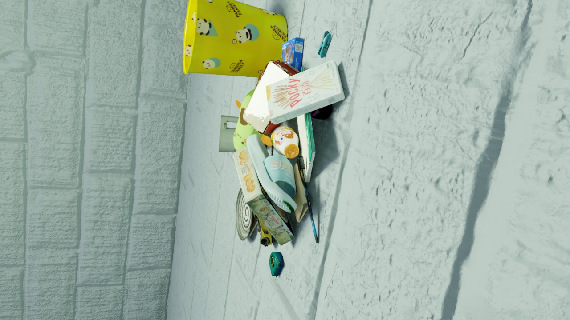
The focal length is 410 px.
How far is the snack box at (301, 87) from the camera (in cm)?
82.4
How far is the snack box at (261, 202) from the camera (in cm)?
97.9
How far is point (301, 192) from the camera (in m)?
0.928
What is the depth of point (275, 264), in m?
1.038
